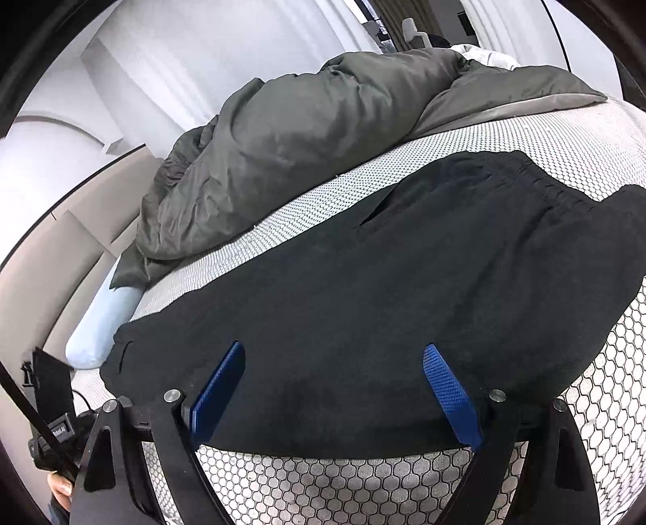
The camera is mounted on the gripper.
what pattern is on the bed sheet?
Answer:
black hexagon outlines on white
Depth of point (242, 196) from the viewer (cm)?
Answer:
52.2
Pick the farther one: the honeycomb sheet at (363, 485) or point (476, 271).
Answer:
point (476, 271)
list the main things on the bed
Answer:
black trousers or shorts, grey duvet, light blue pillow, patterned sheet
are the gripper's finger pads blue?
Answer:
yes, both are blue
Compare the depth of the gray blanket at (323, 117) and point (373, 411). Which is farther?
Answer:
gray blanket at (323, 117)
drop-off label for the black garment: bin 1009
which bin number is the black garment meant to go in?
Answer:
bin 1009
